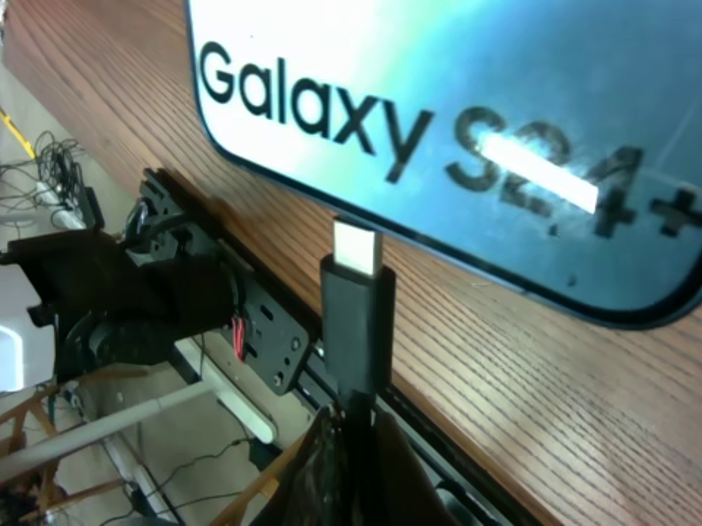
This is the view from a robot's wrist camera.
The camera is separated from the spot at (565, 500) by 274 millimeters.
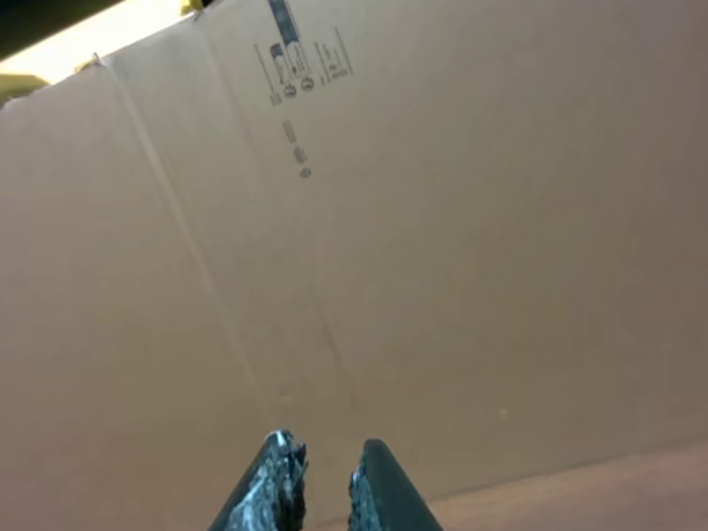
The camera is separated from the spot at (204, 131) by 689 millimeters.
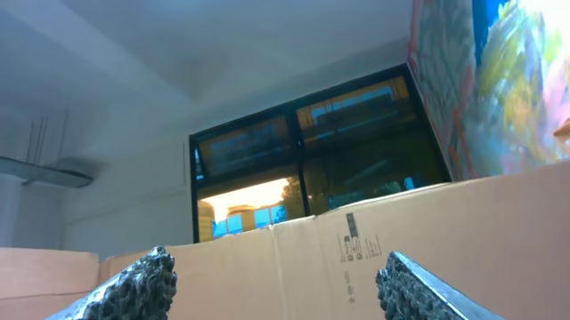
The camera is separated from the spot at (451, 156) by 1927 millimeters.
